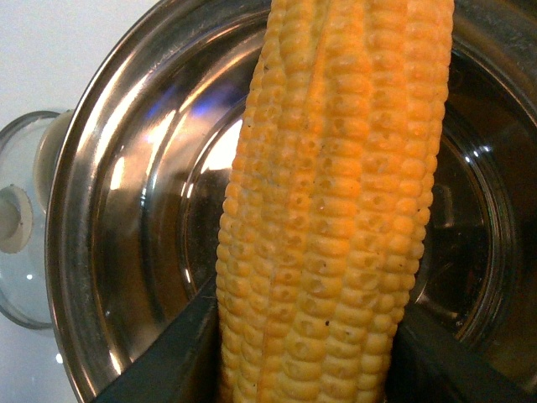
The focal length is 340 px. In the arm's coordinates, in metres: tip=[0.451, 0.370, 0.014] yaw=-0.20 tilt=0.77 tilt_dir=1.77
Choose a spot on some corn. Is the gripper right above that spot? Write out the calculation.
Corn: at (336, 210)
Where the gripper would land: (295, 280)
Offset right in the picture ≈ 0.018 m
Offset up in the picture ≈ 0.016 m
Picture right, in the arm's axes = (cos(yaw), sin(yaw)) = (cos(-0.20), sin(-0.20)) = (0.980, -0.199)
Picture up, in the arm's axes = (-sin(yaw), cos(yaw)) = (0.199, 0.980)
Move = offset right × picture right + offset up × picture up = 0.018 × (0.980, -0.199) + 0.016 × (0.199, 0.980) = (0.021, 0.012) m
Goal = tip + move = (0.451, 0.370) + (0.021, 0.012) = (0.472, 0.382) m
Distance to move = √(0.021² + 0.012²) = 0.024 m
Lined up (within 0.02 m)? 0.024 ≥ 0.02, so no
